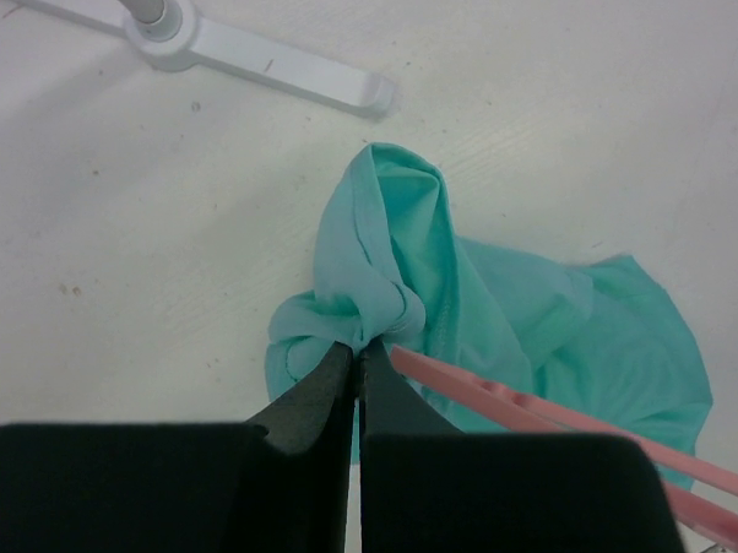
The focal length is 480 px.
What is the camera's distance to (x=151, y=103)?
1.304 ft

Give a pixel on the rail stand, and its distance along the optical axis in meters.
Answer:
[270,72], 0.377 meters

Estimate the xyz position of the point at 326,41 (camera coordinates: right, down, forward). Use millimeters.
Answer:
(-35, -195, 395)

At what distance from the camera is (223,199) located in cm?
39.8

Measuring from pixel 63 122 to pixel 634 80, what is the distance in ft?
1.567

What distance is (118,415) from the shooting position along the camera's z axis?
0.403 metres

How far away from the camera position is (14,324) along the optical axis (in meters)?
0.402

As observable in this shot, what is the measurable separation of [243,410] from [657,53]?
45.9 cm

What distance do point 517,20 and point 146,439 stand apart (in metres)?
0.446

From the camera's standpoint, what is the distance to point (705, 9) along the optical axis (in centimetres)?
39.1

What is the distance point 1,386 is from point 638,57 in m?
0.601

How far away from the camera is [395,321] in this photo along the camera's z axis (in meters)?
0.143

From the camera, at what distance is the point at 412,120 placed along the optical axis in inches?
15.56

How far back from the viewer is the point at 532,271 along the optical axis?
1.144ft

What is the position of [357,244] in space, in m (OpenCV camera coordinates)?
(-0.004, -0.010, 0.154)
